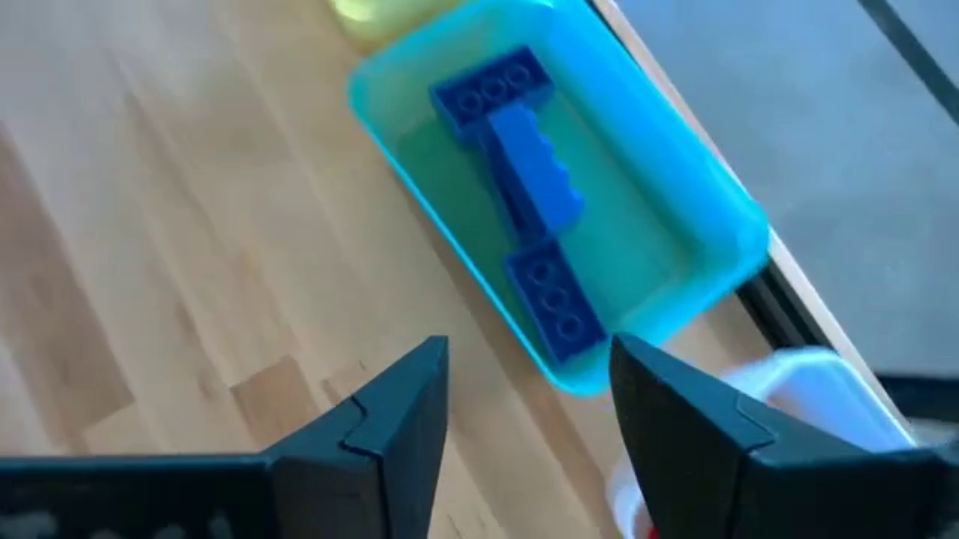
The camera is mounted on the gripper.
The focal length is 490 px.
**Question:** How far forward is the teal bin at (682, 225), measured from the fingertips along where the gripper points?
**Answer:** 7.0 inches

**Question:** left or right for the teal bin
**Answer:** right

